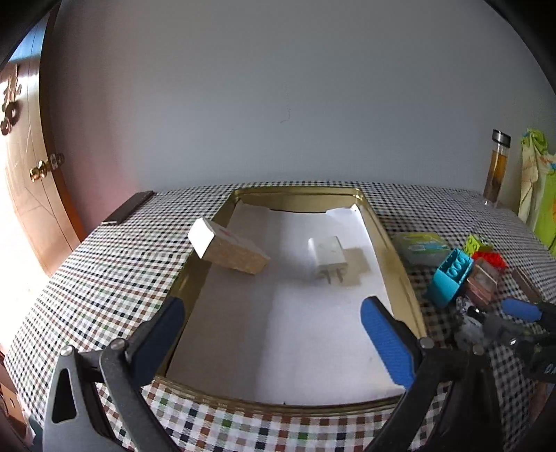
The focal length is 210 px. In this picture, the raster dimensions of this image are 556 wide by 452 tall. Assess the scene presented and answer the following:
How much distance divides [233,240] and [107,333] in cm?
18.3

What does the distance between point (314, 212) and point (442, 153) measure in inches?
16.33

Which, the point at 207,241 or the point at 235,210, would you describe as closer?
the point at 207,241

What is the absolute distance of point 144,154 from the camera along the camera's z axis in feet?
1.573

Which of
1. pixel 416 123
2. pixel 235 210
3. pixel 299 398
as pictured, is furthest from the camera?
pixel 416 123

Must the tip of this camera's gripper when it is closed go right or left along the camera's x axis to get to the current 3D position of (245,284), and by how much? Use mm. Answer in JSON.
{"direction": "left", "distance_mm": 27}

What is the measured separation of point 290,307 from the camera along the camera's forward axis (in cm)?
18.9

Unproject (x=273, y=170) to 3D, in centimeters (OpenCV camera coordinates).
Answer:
(0.3, -15.7, 48.1)

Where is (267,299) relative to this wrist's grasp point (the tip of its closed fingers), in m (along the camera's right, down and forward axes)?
(-0.004, 0.025, 0.068)

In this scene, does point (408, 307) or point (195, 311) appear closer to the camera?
point (408, 307)

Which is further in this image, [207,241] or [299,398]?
[207,241]

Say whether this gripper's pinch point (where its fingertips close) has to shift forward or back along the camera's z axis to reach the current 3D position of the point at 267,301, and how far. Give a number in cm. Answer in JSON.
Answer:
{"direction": "forward", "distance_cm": 6.7}

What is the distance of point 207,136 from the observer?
1.463 ft

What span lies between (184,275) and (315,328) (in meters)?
0.126

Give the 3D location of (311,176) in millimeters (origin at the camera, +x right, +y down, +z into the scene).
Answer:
(93, -143, 477)

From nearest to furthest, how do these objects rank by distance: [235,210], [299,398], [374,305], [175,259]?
[374,305], [299,398], [175,259], [235,210]

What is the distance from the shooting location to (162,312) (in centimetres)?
8.3

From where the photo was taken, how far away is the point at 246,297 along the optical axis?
202 millimetres

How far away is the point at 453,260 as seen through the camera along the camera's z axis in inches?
6.75

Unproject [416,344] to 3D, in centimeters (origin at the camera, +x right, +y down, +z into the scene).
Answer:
(5.9, 4.3, 6.4)

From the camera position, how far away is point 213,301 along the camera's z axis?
19.8 cm

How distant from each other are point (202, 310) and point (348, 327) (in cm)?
13.5

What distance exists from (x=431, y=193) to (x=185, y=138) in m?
0.617

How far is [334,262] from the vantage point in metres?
0.208

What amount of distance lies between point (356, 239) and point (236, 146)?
0.347 m

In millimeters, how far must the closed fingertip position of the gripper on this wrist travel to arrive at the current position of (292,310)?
67

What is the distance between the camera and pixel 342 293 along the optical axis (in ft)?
0.645
